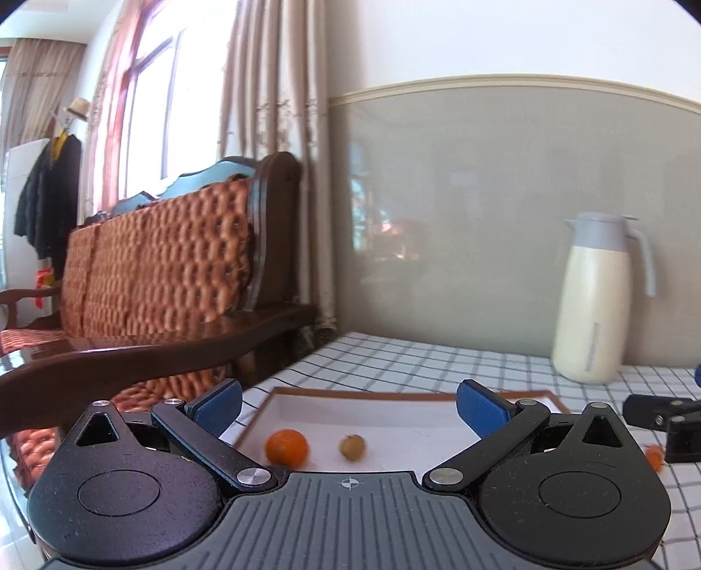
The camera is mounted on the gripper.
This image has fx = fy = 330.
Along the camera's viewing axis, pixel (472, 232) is 0.618 m out.
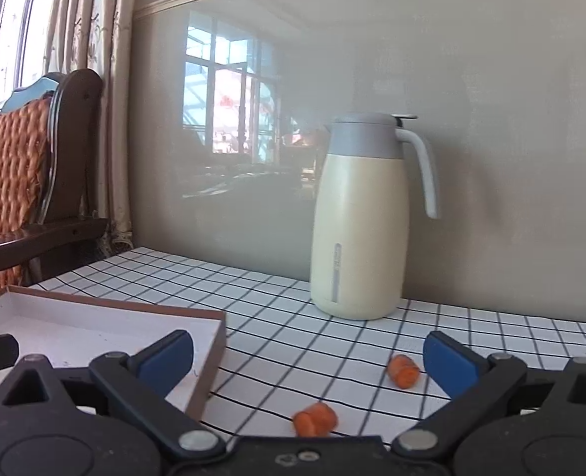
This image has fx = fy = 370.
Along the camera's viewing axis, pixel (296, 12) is 0.585 m out.
